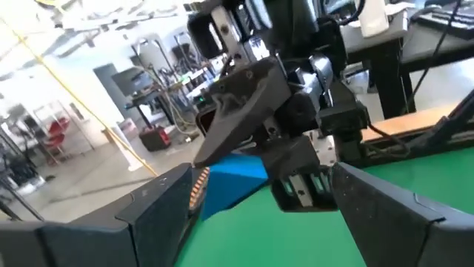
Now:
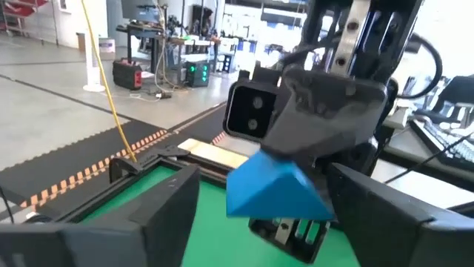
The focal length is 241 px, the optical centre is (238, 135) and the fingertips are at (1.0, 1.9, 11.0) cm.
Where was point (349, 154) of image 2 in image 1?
[295, 110]
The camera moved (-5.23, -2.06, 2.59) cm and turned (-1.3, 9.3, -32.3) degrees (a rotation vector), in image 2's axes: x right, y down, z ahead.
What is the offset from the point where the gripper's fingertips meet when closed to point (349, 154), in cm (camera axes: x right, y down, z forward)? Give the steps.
In image 1: (295, 110)
Lens distortion: small
With the camera's turn undone = (295, 110) rotated by (1.3, -9.3, 32.3) degrees = (263, 128)
Parallax in x = 263 - 349 = -86 px
Pixels from centre = 263 - 238 = 25 px
Depth = (focal length * move right - pixels from centre * move ahead) / parallax = (241 * (-5.23) - 25 * 2.59) / (-86) = (-1260.43 - 64.75) / (-86) = -1325.18 / (-86) = 15.4 cm
Right of the camera = (x - centre x) * depth / focal length = (349 - 238) * 15.4 / 241 = 7.1 cm
Down from the camera = (y - centre y) * depth / focal length = (154 - 135) * 15.4 / 241 = 1.2 cm
Offset = (right, down, depth) - fingertips = (7.1, 1.2, 15.4) - (1.0, 1.9, 11.0) = (6.1, -0.7, 4.4) cm
Is that point where the fingertips would close? no
